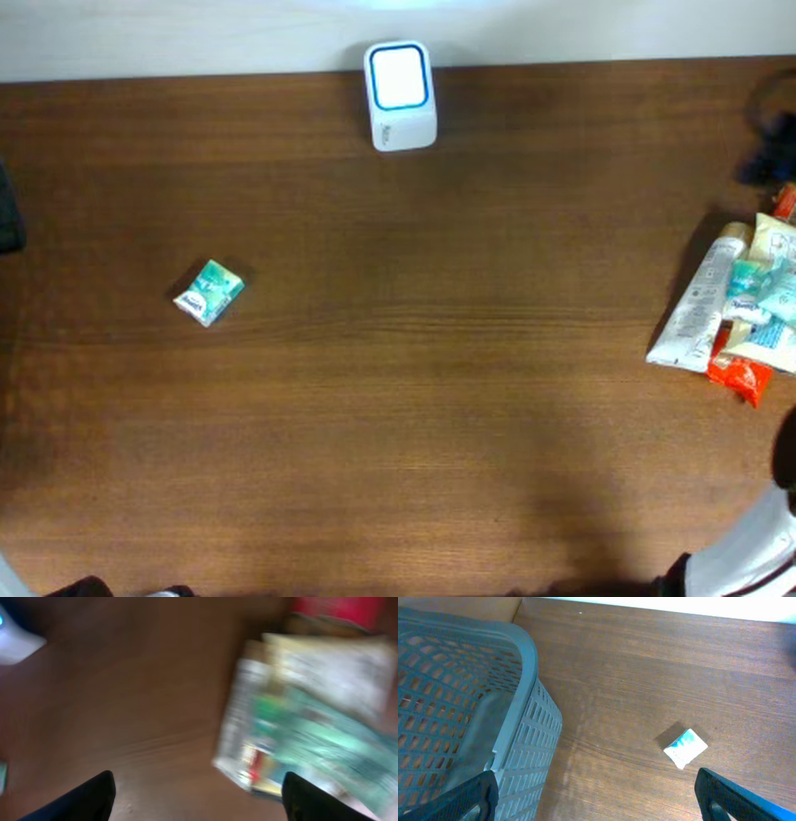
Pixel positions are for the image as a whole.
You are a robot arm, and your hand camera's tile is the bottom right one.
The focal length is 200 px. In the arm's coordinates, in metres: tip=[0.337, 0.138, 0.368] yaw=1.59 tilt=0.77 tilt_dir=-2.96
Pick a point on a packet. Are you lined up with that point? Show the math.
Packet: at (685, 746)
Spot straight below the gripper: (622, 773)
Error right in the picture ≈ 0.133 m
Error up in the picture ≈ 0.055 m
Picture right, in the arm's axes = (cos(yaw), sin(yaw)) = (cos(1.59), sin(1.59)) = (-0.019, 1.000)
Picture up, in the arm's axes = (-sin(yaw), cos(yaw)) = (-1.000, -0.019)
Move = error right × picture right + error up × picture up = 0.133 × (-0.019, 1.000) + 0.055 × (-1.000, -0.019) = (-0.058, 0.132) m
Target = tip + move = (0.337, 0.138) + (-0.058, 0.132) = (0.279, 0.270) m
Distance to move = √((-0.058)² + 0.132²) = 0.144 m
Lined up (within 0.02 m)? 0.144 ≥ 0.02, so no
